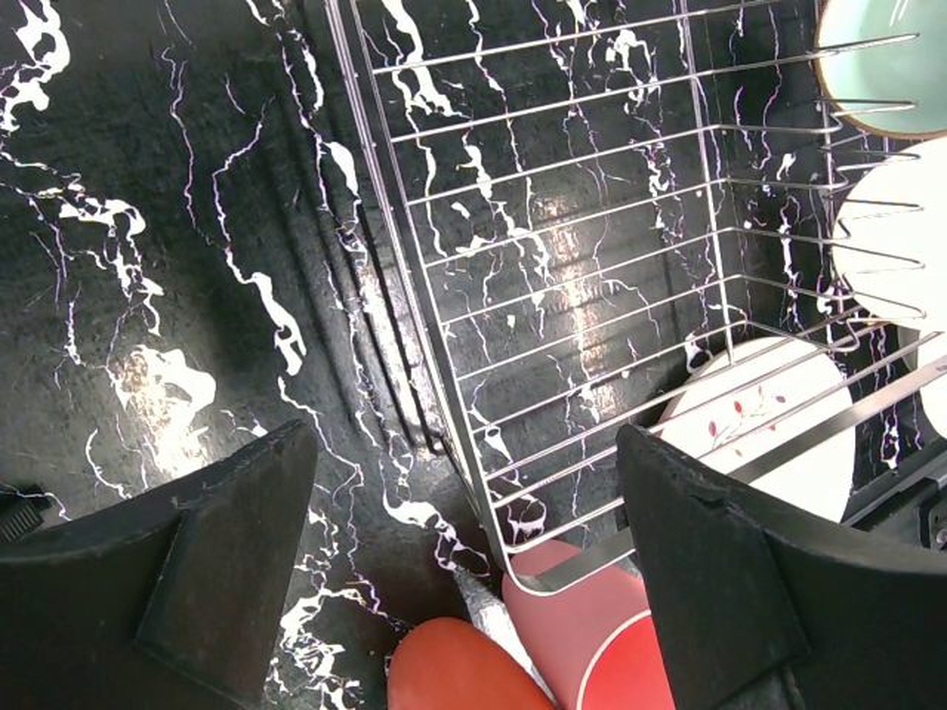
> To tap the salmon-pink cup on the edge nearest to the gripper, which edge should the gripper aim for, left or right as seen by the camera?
left
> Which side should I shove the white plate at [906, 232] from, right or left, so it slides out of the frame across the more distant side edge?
right
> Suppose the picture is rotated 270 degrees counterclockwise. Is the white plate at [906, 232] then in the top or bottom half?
bottom
